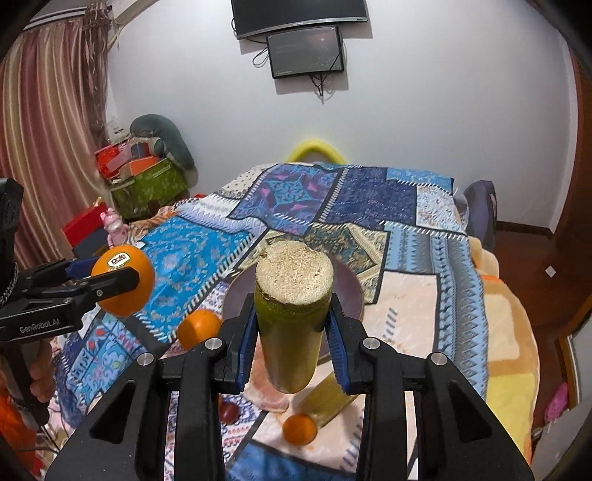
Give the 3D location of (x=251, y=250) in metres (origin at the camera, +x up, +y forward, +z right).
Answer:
(-0.009, 0.424, -0.070)

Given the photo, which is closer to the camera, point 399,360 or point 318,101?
point 399,360

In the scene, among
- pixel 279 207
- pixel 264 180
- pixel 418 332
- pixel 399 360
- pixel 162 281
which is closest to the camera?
pixel 399 360

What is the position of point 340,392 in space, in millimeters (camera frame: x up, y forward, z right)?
(-144, 187, 51)

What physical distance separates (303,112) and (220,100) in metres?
0.55

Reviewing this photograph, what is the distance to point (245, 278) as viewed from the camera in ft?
1.15

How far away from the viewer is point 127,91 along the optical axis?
121.3 cm

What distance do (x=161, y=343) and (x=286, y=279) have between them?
0.958 feet

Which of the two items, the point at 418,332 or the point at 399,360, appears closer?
the point at 399,360

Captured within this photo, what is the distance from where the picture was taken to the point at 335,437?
16.7 cm

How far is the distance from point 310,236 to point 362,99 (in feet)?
3.39

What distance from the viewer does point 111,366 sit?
226mm

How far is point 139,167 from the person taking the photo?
1.20 meters

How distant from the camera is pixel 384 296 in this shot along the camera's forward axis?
30.5cm

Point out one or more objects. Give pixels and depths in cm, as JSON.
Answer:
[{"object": "green-yellow cut stalk", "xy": [292, 315], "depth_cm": 8.9}, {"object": "green storage box", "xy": [147, 188], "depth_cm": 126.6}]

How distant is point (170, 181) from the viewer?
1.44m

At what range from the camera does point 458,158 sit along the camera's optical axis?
1.03 metres

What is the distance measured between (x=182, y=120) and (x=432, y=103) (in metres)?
1.61
